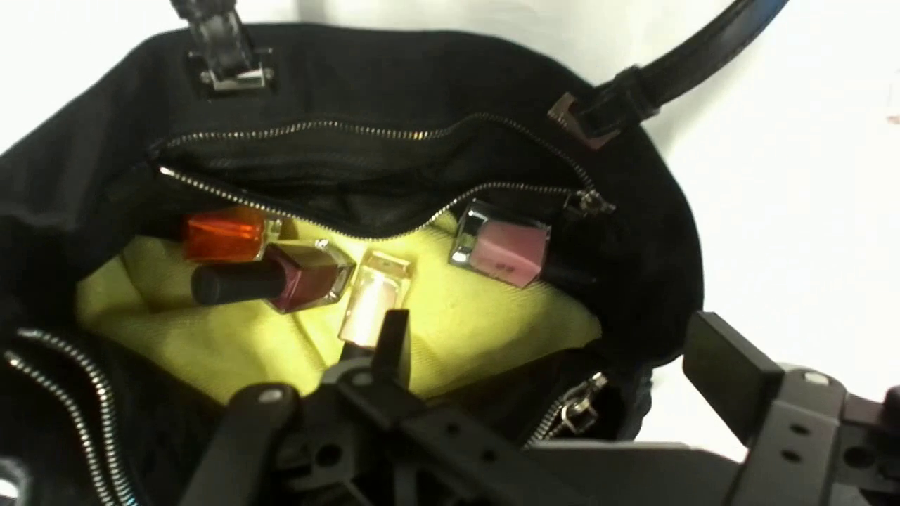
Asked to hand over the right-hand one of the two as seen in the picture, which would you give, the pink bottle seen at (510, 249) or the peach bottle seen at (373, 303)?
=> The pink bottle.
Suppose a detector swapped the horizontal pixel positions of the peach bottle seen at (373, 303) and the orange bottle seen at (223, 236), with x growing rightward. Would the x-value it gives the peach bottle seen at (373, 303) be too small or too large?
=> Too small.
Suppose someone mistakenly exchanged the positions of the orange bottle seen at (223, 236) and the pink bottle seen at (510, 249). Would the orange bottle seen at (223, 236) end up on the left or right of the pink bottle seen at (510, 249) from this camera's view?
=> Right.
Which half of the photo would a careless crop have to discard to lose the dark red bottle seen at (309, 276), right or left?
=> Left.
